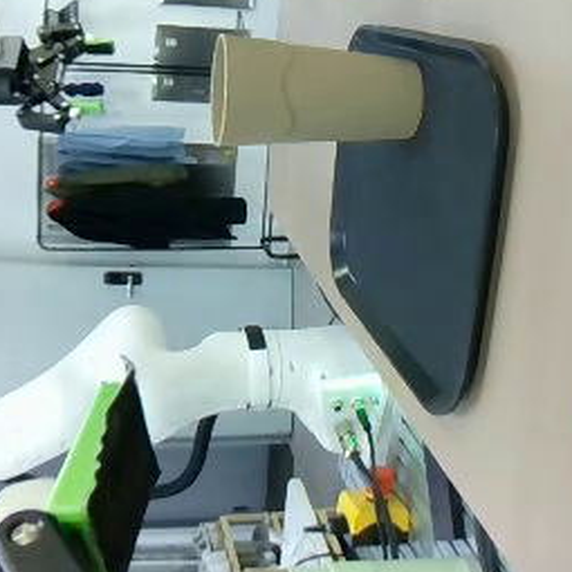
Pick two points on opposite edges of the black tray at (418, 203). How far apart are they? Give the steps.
True size ≈ 26.3 cm
Opposite edges: (397, 371), (436, 36)
Size in pixels = √((436 − 397)² + (371 − 36)²) = 337 px
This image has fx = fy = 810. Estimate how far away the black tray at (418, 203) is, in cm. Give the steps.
Depth = focal length × true size ÷ size in pixels = 810 × 26.3 ÷ 337 = 63.2 cm
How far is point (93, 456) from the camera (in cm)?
11.1
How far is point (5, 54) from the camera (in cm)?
91.2
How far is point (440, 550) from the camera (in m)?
0.875
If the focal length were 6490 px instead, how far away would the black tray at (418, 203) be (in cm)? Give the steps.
Depth = focal length × true size ÷ size in pixels = 6490 × 26.3 ÷ 337 = 506.5 cm
